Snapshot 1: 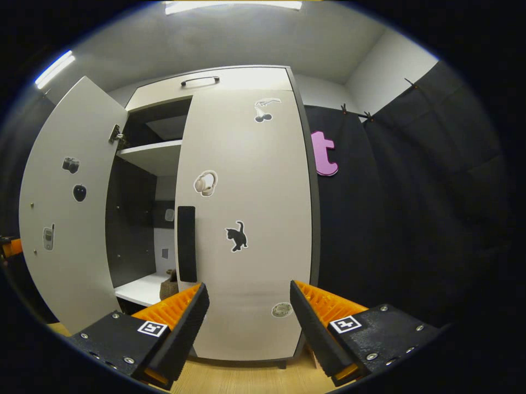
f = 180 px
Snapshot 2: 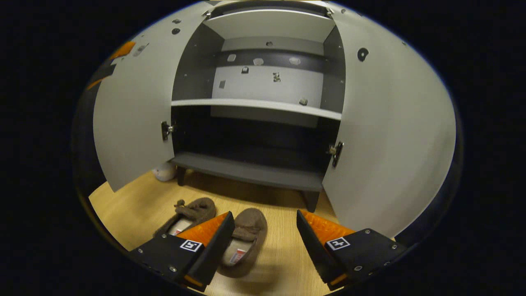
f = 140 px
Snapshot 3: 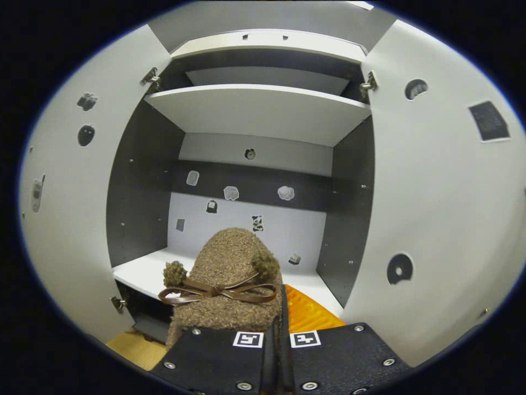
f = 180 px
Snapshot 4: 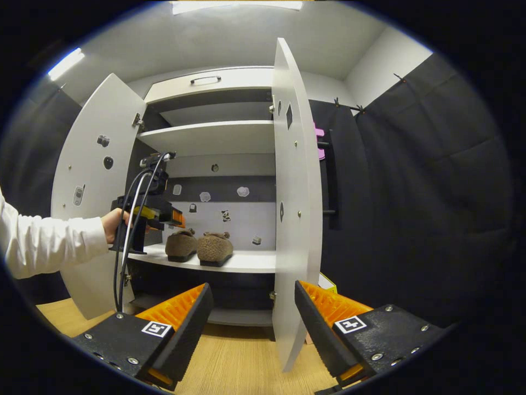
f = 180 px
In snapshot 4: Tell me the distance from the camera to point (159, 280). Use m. The distance between the lens and point (159, 280) is 0.575 metres.
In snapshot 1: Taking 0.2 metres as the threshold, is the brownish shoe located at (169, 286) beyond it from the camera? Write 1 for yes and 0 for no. 1
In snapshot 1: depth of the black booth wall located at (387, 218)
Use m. The black booth wall located at (387, 218) has a depth from the camera of 0.752 metres.
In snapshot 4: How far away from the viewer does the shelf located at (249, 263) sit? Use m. Measured from the camera, the shelf located at (249, 263) is 0.462 metres away.
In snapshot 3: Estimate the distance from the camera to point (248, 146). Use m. The camera sees point (248, 146) at a depth of 0.539 metres.
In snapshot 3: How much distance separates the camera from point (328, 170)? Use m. The distance from the camera to point (328, 170) is 0.524 metres.
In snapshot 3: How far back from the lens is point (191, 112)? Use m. As far as I can tell, point (191, 112) is 0.367 metres from the camera.
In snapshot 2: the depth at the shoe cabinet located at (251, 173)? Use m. The depth of the shoe cabinet located at (251, 173) is 0.351 metres.
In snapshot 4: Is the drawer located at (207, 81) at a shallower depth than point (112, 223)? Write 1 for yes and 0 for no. 0
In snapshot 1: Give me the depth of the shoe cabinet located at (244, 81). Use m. The z-distance from the camera to the shoe cabinet located at (244, 81) is 0.393 metres.
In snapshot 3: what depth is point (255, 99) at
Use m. Point (255, 99) is at a depth of 0.307 metres.
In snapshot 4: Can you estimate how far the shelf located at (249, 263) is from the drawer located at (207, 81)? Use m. As the crow flies, the drawer located at (207, 81) to the shelf located at (249, 263) is 0.707 metres.
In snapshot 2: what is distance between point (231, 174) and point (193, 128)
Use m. distance from point (231, 174) to point (193, 128) is roughly 0.286 metres
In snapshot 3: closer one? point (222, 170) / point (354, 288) For point (222, 170) versus point (354, 288), closer to the camera is point (354, 288).
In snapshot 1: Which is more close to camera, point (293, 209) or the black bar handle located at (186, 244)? Point (293, 209) and the black bar handle located at (186, 244) differ in depth, and the closer of them is the black bar handle located at (186, 244).
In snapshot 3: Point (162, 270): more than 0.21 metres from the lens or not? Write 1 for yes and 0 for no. 1
